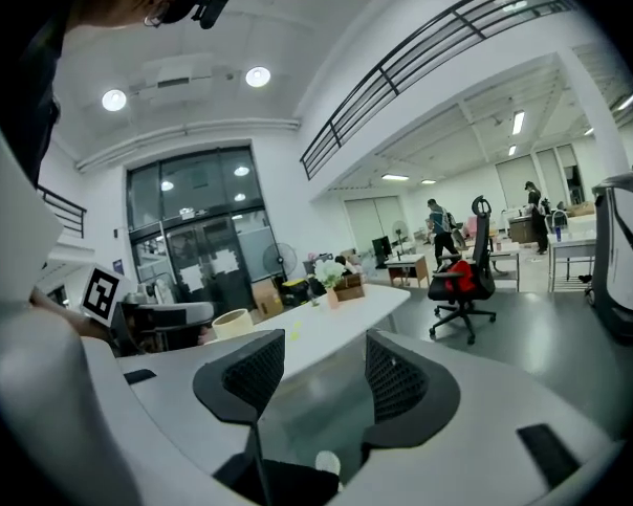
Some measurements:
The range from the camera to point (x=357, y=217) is 17.4 feet.
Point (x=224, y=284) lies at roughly 11.3 feet from the camera.
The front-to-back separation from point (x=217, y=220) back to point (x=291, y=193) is 2.3 feet.
